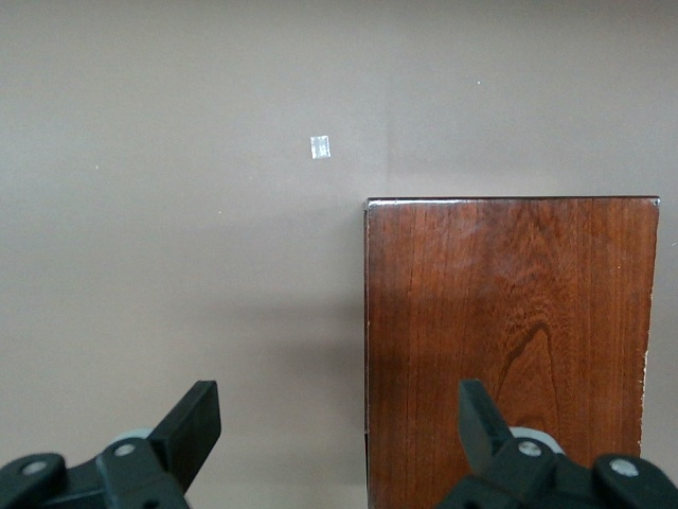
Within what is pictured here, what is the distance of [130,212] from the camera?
578mm

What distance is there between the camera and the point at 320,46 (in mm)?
546

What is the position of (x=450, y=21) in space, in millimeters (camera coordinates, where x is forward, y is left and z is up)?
(539, -144, 314)

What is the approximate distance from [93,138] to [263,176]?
24.3 centimetres

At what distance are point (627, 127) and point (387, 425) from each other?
0.506 m

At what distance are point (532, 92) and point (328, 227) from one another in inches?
12.93

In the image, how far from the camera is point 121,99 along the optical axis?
0.560 meters

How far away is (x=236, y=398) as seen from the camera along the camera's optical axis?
23.78 inches

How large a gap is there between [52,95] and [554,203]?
2.120ft

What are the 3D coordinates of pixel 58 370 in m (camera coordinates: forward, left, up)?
(0.607, 0.423, -0.166)

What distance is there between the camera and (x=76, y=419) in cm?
61.5

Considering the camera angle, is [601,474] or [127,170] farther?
[127,170]

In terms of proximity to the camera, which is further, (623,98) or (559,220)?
(623,98)

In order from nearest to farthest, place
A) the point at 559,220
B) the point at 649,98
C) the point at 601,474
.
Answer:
the point at 601,474, the point at 559,220, the point at 649,98

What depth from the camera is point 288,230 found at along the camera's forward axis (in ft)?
1.886

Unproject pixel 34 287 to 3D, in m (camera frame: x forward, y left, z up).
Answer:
(0.594, 0.449, -0.042)

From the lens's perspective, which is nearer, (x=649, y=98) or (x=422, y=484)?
(x=422, y=484)

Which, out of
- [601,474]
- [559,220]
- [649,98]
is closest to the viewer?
[601,474]

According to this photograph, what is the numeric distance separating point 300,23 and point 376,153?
0.198 m

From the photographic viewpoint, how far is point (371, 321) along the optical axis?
37.7 cm

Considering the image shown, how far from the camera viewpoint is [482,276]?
369 mm

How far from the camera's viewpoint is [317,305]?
1.921 feet

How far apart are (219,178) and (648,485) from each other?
559 millimetres
